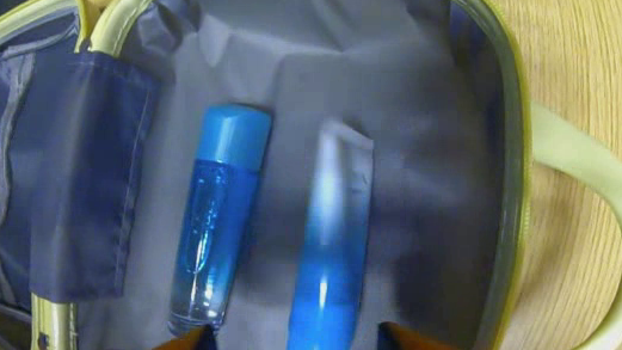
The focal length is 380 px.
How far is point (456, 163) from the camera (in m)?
0.188
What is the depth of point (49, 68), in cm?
24.9
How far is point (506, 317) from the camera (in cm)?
11.6
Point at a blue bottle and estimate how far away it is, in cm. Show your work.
Position in the image: (234, 127)
Edges: (185, 215), (243, 228)
Size in pixels = √((243 − 185)² + (228 − 215)²) = 59 px
Physical size ≈ 3.5 cm
Depth = focal length × physical size ÷ size in pixels = 380 × 3.5 ÷ 59 = 22.5 cm
